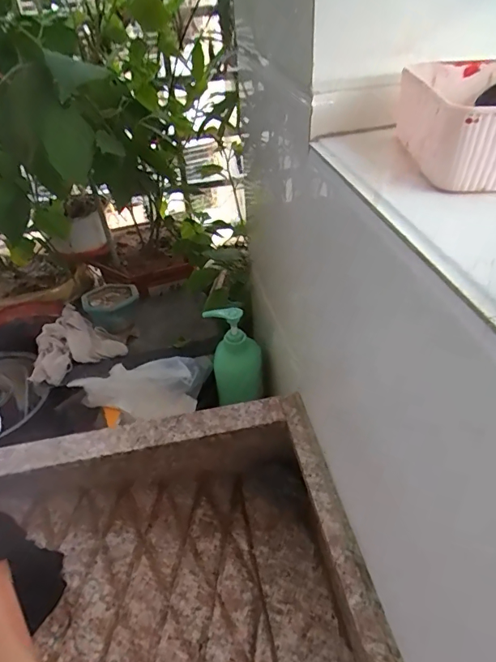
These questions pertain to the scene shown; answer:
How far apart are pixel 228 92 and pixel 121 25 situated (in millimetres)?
248

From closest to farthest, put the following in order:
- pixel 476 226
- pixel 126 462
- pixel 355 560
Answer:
pixel 476 226, pixel 355 560, pixel 126 462

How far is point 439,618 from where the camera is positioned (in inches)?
17.51

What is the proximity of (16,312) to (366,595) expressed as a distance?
0.729 m

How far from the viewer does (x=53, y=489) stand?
1.795 ft

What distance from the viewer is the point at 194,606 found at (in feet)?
1.537

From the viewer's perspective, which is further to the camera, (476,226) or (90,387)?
(90,387)

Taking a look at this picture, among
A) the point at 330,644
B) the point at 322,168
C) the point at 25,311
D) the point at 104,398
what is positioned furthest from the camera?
the point at 25,311

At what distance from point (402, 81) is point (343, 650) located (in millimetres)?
515

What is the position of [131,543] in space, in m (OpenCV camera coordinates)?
(-0.132, 0.241, 0.511)

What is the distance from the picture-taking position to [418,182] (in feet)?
0.890

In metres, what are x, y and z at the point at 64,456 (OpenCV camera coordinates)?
(-0.205, 0.140, 0.503)

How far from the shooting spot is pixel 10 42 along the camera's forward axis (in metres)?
0.532

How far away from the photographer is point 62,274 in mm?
941

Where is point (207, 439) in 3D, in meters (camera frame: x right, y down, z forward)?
(-0.047, 0.124, 0.516)

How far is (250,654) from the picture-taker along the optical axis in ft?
1.444

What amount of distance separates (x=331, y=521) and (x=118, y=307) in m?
0.484

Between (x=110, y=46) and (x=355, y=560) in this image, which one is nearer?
(x=355, y=560)

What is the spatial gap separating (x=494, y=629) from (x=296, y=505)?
22.3cm

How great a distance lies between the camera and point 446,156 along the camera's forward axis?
26.3cm

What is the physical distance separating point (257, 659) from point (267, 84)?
0.799 m

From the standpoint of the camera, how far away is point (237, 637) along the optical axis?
450mm

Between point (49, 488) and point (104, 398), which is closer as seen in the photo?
point (49, 488)
